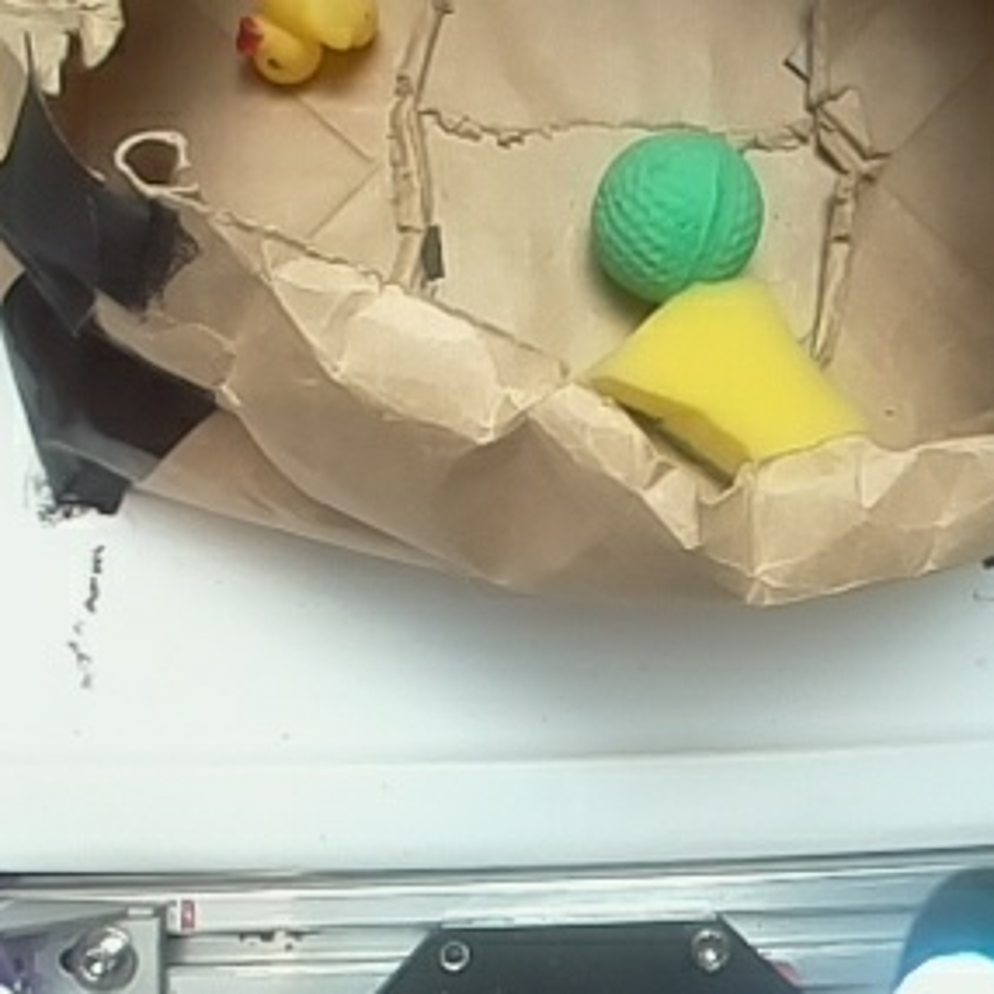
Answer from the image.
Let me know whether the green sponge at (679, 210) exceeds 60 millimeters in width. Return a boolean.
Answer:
false
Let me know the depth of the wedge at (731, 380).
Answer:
262 millimeters
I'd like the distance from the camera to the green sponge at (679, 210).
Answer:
265 millimeters
